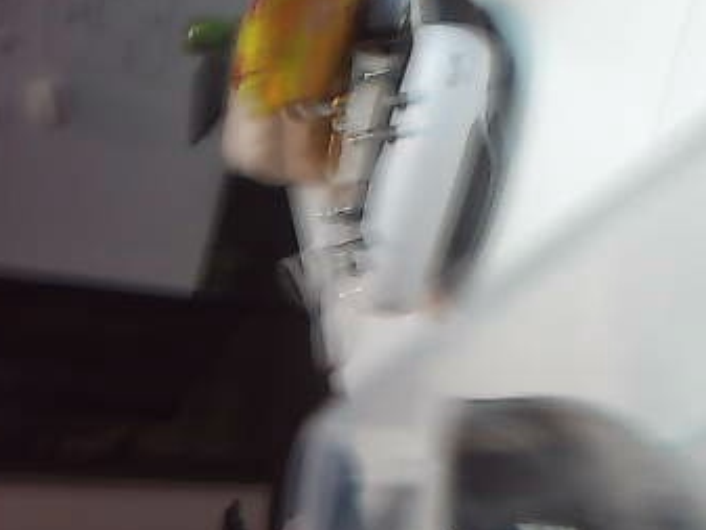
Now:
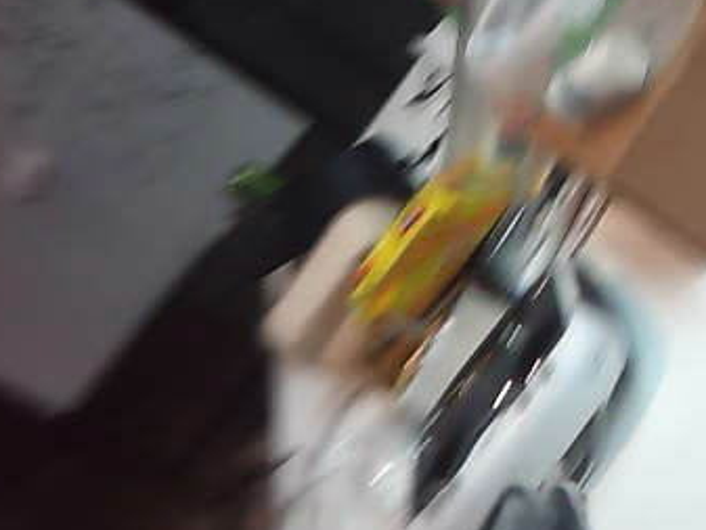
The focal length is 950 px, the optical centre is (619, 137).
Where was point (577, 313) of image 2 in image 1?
[424, 31]
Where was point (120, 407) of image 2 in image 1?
[232, 277]
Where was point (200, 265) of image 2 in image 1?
hidden
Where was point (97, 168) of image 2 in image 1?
[104, 75]
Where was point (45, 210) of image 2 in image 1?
[76, 130]
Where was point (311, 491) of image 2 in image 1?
[326, 293]
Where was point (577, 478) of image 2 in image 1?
[483, 197]
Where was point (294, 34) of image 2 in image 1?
out of view
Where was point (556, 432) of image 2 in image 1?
[436, 160]
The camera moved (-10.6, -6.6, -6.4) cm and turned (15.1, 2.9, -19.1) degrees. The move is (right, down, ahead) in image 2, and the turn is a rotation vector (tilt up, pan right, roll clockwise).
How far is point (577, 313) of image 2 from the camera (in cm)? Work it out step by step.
Same point in image 1: (424, 31)
Lens distortion: small
With the camera's turn undone = (424, 31) rotated by (-15.1, -2.9, 19.1) degrees = (379, 212)
Shift in x = 379 - 577 = -198 px
Pixels from centre = 379 - 619 = -240 px
Depth = (focal length · move right - pixels from centre · move ahead) / shift = (950 · (-10.6) - (-240) · (-6.4)) / (-198) = (-10070 - 1536) / (-198) = -11606 / (-198) = 58.6 cm
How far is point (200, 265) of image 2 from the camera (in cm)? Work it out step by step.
Same point in image 1: hidden, so can't triangulate
Depth ≈ 320.6 cm
